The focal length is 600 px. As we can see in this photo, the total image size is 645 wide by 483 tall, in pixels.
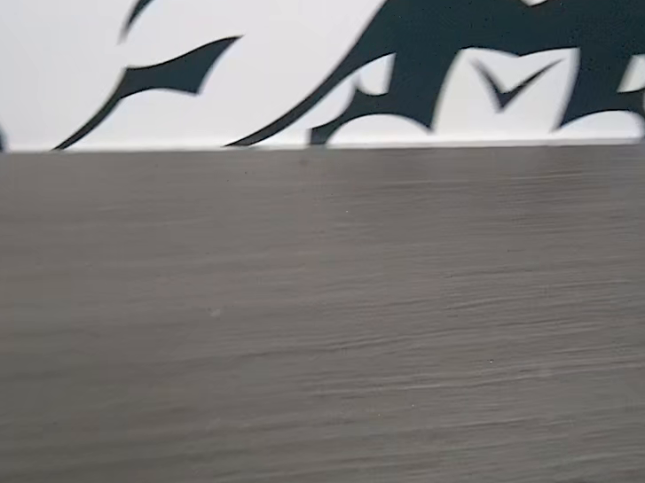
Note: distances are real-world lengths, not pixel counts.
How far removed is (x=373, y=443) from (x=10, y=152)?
375 mm

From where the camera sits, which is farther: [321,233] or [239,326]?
[321,233]

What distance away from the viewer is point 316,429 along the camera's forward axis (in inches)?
13.31

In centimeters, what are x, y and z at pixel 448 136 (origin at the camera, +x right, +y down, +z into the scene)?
(11.7, -9.6, 57.4)

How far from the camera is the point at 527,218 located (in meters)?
0.49

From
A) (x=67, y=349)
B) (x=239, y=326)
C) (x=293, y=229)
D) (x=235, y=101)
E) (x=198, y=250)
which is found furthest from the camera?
(x=235, y=101)

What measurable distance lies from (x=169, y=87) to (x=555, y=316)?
0.33 meters

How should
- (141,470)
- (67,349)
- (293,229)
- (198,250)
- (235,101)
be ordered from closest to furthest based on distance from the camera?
(141,470) → (67,349) → (198,250) → (293,229) → (235,101)

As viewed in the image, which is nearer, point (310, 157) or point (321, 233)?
point (321, 233)

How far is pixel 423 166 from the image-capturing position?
20.40 inches

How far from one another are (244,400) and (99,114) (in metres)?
0.27

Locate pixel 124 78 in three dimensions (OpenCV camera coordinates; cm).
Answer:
(-16.4, -12.7, 46.8)

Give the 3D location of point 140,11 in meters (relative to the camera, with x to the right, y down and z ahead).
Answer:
(-0.141, -0.167, 0.436)

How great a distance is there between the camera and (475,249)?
0.45 m

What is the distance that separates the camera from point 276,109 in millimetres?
518

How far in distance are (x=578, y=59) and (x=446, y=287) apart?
264 mm

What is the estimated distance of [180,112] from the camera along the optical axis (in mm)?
499

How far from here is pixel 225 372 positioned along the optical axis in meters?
0.35

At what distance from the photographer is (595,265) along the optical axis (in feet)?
1.51

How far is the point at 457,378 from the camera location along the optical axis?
0.37m

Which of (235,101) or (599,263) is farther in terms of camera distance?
(235,101)

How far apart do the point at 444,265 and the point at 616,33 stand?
0.898ft

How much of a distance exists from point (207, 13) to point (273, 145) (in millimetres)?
133
